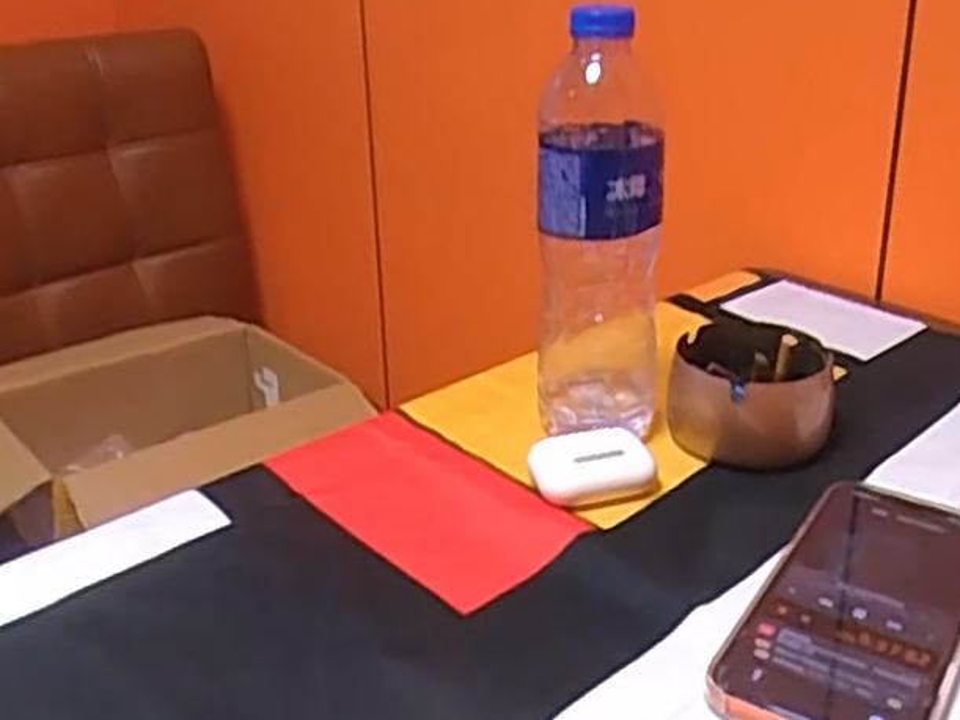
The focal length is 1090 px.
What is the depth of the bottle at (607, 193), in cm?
56.3
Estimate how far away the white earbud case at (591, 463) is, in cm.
54.1
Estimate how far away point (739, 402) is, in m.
0.56
